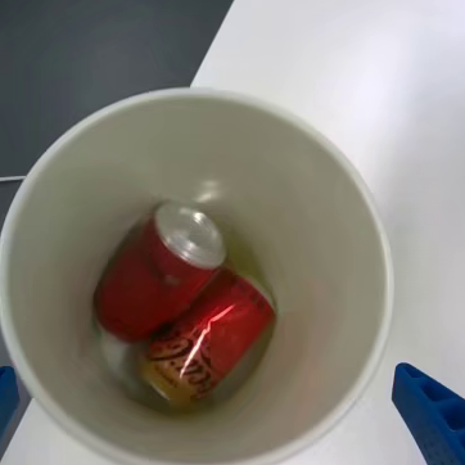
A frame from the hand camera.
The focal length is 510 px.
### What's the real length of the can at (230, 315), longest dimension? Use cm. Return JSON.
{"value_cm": 11.6}

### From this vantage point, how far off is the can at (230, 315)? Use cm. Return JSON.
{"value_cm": 40.4}

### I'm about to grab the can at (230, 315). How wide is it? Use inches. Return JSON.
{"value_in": 2.2}

